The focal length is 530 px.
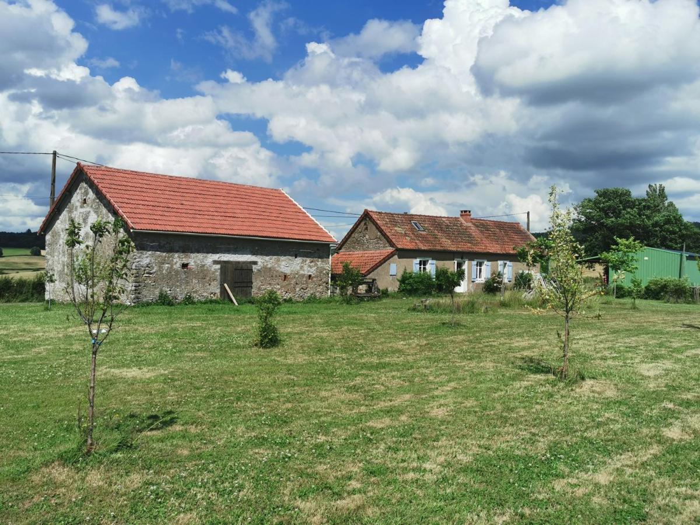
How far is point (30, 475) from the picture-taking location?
5266 mm

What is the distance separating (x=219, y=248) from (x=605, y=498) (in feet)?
69.2

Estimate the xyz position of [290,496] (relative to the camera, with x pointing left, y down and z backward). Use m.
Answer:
(0.55, 2.16, -4.89)

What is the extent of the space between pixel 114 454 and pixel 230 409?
1917 millimetres

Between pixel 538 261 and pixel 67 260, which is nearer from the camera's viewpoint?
pixel 538 261

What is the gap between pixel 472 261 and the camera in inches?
1415

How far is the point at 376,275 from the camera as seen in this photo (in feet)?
104

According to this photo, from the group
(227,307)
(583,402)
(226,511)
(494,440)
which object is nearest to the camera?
(226,511)

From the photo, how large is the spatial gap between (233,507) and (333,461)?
4.37 ft

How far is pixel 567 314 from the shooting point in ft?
33.6

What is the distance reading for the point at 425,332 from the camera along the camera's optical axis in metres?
15.5

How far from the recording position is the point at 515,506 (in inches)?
187

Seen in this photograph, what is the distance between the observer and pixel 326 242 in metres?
27.4

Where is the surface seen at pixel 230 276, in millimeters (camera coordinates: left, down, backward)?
(5507, 633, -24453)

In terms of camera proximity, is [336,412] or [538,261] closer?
[336,412]

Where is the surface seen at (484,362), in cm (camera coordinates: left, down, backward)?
(-284, 211, -1120)

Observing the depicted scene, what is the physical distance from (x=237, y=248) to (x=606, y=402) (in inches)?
751

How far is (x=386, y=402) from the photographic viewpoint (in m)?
8.01

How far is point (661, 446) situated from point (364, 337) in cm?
882

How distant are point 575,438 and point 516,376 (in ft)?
11.2

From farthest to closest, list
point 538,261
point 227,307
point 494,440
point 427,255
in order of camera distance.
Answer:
point 427,255, point 227,307, point 538,261, point 494,440

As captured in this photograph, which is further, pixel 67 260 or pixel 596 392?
pixel 67 260

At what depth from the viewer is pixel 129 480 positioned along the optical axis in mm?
5180
